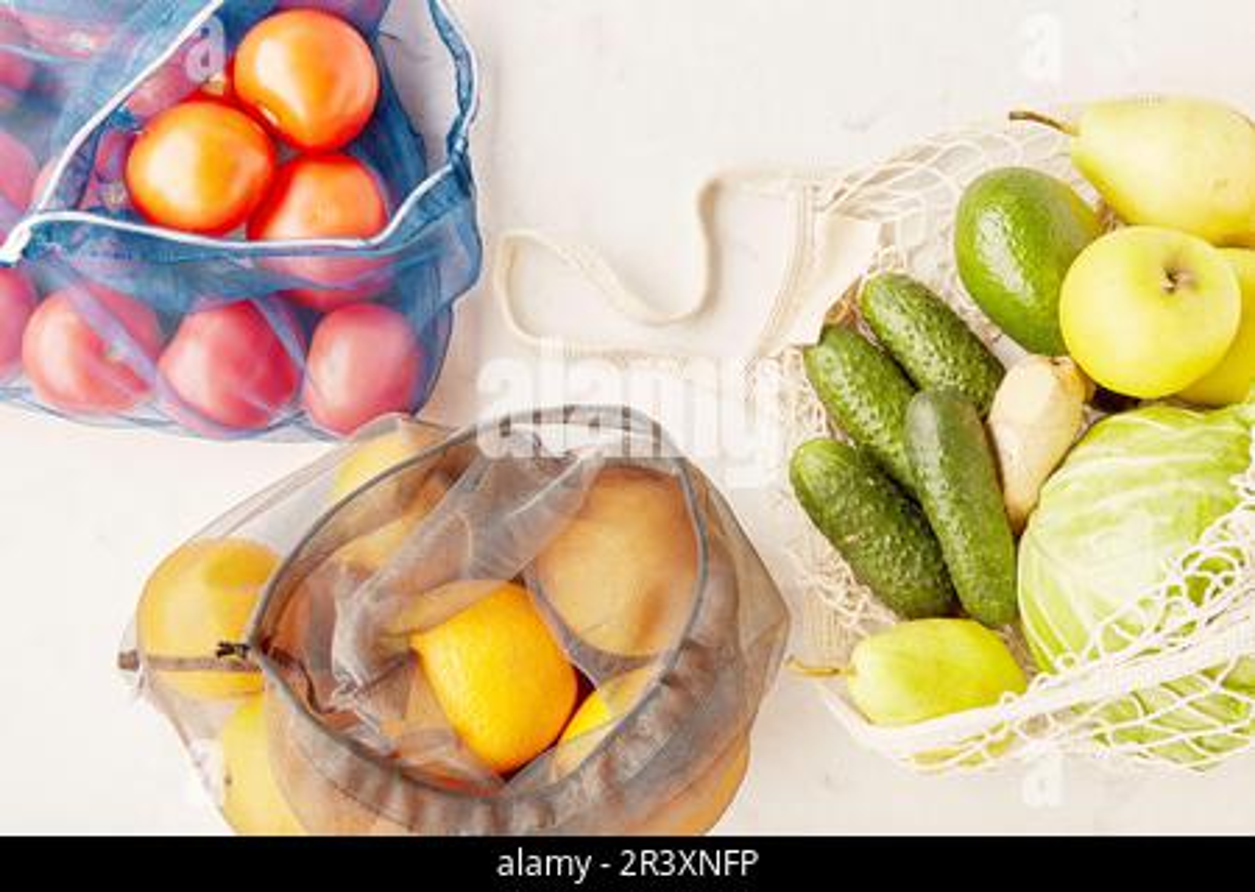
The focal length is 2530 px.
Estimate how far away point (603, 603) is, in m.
1.062
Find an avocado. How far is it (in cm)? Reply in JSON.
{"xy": [1022, 252], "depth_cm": 109.4}
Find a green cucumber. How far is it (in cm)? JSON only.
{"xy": [963, 503], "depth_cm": 109.0}
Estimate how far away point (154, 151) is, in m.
1.123
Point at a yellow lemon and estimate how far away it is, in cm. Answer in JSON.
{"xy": [500, 675], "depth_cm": 104.7}
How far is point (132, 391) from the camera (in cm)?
116.1
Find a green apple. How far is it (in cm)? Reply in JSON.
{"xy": [1150, 310], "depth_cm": 105.6}
